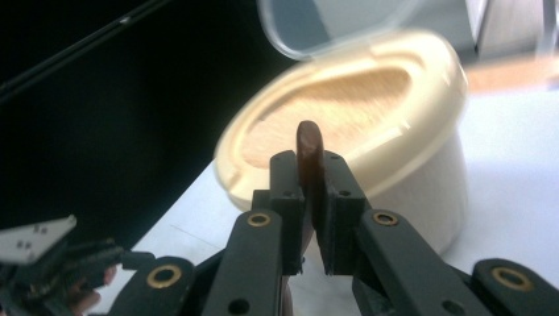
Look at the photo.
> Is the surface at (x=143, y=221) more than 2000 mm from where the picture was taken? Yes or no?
no
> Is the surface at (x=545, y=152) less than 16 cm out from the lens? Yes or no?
no
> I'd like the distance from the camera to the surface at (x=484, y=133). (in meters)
approximately 0.306 m
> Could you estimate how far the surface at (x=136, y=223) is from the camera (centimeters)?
approximately 110.4 cm
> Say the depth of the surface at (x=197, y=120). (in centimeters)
approximately 129.7 cm
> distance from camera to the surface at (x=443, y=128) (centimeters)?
approximately 15.7 cm
